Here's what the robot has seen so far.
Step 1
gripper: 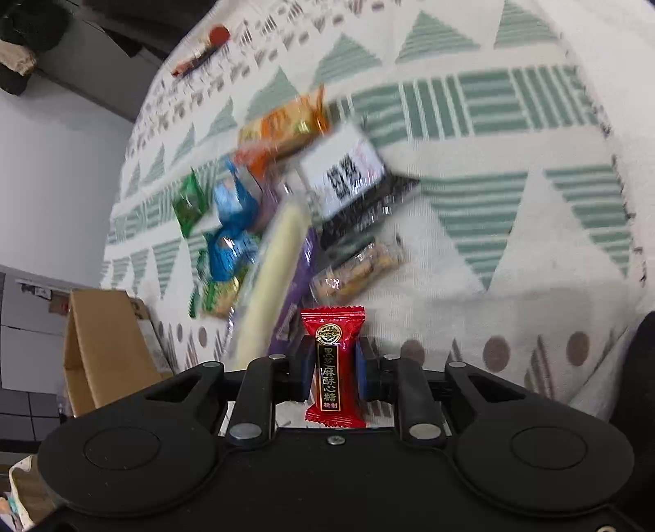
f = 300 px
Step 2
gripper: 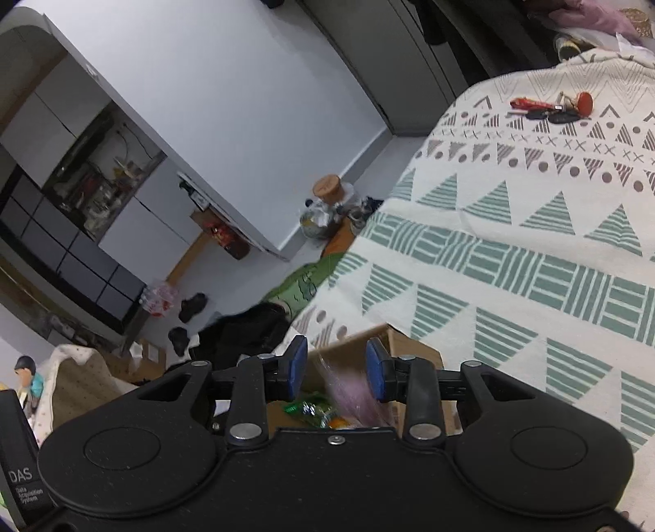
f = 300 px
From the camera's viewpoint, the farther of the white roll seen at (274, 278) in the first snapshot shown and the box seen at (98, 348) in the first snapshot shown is the box.
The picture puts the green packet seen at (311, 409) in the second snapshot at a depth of 27.5 centimetres.
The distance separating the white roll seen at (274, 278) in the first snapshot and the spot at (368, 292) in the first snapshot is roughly 5.4 centimetres.
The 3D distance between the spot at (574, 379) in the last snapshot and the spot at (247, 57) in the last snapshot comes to 144.0 centimetres.
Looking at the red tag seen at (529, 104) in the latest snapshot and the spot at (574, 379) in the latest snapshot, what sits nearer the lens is the spot at (574, 379) in the latest snapshot.
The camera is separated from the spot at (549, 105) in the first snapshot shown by 14.3 centimetres.
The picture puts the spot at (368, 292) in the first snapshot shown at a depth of 17.6 centimetres.
